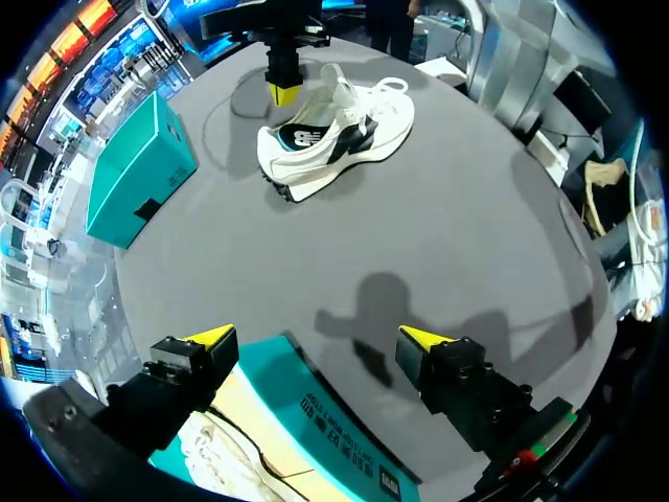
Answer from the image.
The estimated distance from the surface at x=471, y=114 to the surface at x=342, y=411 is 0.61 m.
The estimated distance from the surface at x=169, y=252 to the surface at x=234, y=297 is 0.19 m.
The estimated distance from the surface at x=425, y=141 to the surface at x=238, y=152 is 0.37 m.
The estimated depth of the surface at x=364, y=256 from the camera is 0.31 m.
